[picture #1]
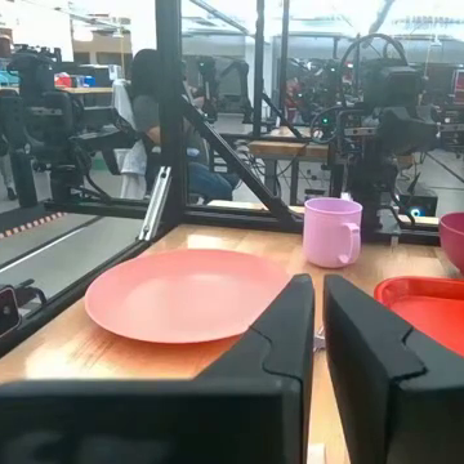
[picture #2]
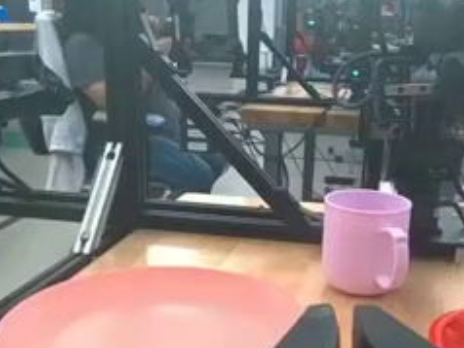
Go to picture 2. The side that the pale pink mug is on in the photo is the right.
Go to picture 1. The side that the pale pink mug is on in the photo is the right.
